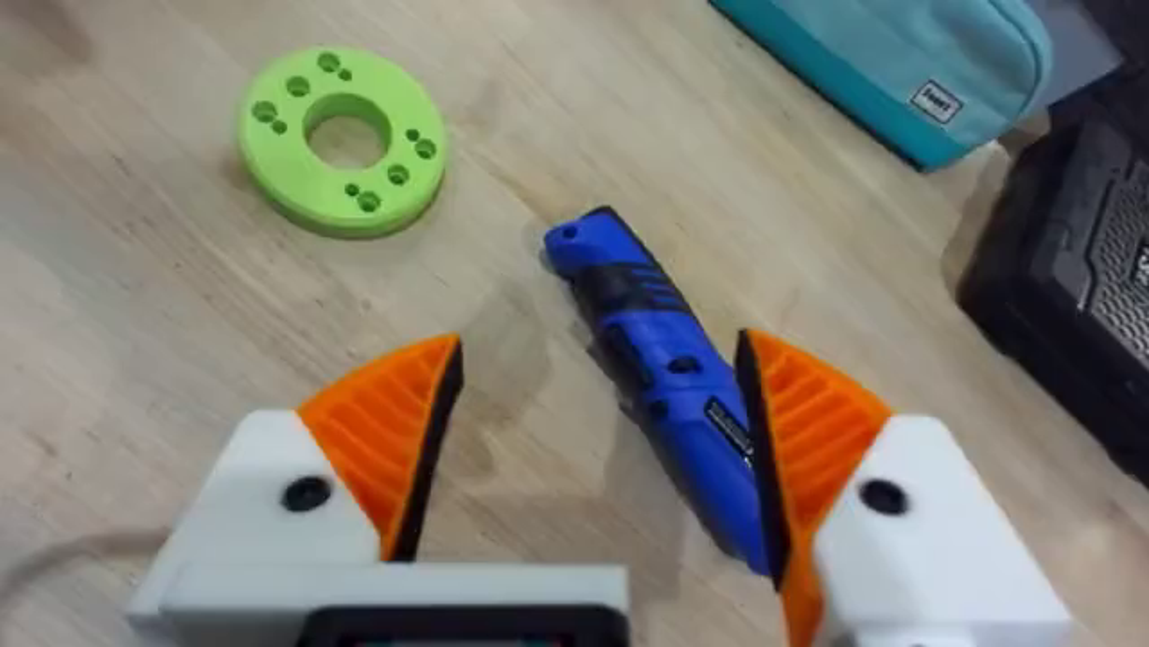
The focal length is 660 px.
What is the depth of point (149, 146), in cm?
28.2
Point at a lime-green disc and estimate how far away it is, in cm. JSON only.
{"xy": [329, 81], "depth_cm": 29.7}
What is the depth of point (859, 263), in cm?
41.9
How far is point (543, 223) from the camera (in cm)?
34.3
